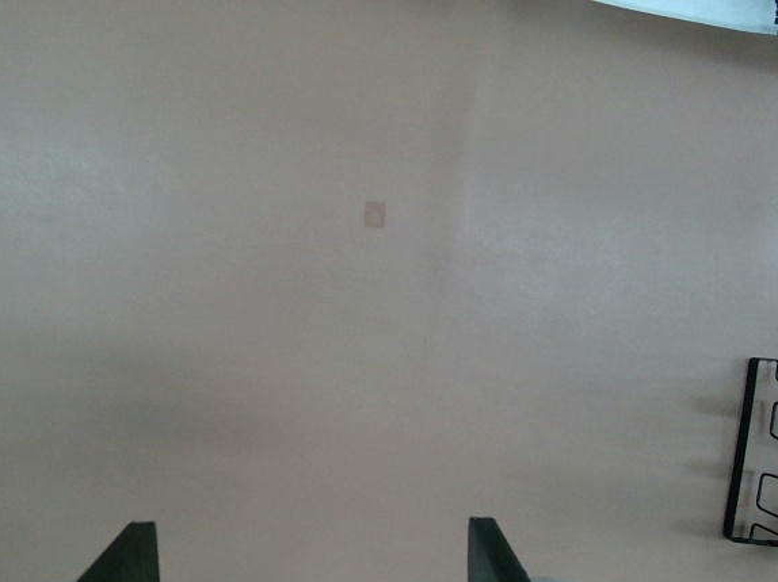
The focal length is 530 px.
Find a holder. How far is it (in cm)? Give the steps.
Position in the image: (752, 455)
Edges: (750, 359), (750, 543)
Size in pixels = 543 - 359 = 184 px
True size: about 22.7 cm
Depth = focal length * true size / size in pixels = 530 * 22.7 / 184 = 65.4 cm
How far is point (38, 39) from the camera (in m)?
0.59
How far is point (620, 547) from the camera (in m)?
0.64
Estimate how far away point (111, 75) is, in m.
0.59
